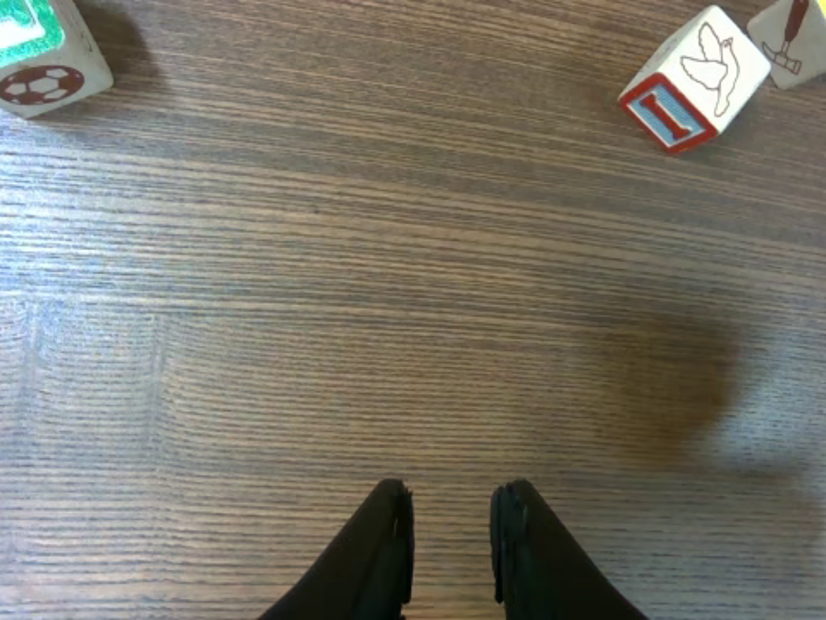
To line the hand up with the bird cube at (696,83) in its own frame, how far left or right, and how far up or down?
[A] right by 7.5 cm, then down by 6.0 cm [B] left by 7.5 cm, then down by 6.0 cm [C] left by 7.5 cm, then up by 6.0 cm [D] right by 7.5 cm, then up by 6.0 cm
D
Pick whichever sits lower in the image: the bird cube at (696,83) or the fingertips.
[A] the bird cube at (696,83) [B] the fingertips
B
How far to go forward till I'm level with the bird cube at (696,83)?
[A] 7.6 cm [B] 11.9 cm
B
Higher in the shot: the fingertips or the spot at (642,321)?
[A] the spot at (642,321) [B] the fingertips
A
